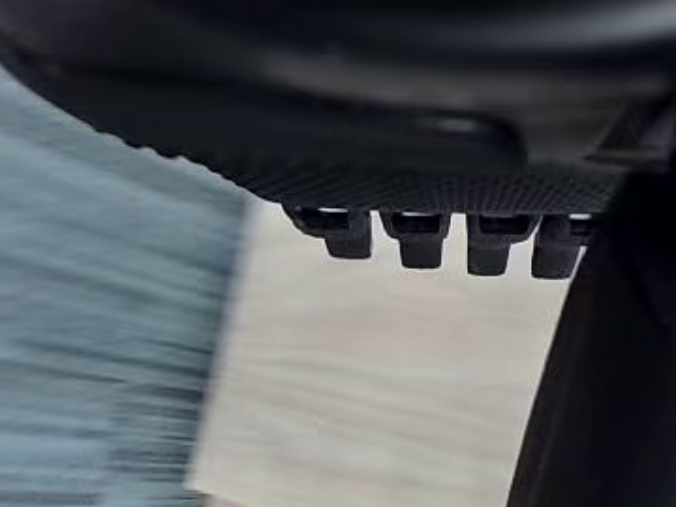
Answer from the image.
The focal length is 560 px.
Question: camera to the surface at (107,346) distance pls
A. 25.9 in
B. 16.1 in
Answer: A

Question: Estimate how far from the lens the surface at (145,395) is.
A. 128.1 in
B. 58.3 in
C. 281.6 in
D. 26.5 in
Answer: D

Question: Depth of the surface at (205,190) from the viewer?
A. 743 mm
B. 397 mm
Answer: A

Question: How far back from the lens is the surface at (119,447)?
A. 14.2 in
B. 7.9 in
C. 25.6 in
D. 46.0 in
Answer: C

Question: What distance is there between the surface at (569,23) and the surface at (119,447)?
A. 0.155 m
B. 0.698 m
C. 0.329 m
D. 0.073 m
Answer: B

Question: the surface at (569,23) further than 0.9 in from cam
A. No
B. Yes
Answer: B

